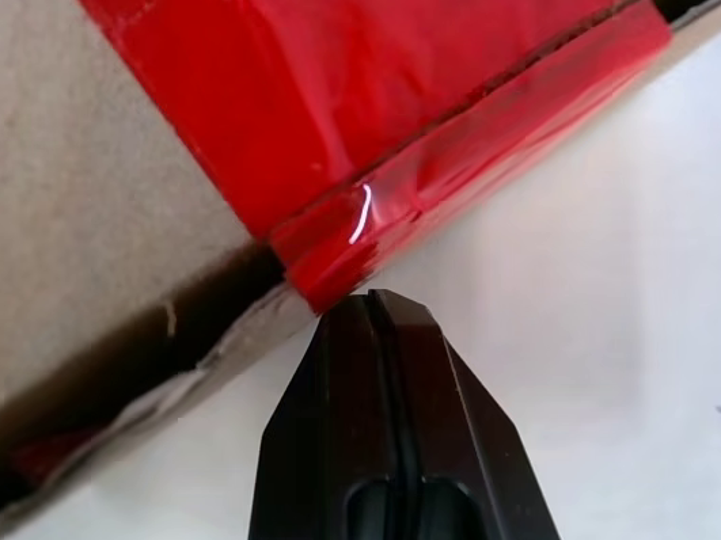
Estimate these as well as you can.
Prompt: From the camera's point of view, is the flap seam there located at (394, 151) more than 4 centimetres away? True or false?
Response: true

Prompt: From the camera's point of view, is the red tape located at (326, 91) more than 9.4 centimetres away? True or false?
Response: false

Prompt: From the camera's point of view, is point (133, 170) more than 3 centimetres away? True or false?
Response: true

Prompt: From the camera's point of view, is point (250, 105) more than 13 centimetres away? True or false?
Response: false

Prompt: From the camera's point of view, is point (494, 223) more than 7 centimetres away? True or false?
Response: true

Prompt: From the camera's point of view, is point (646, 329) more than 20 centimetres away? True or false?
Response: false

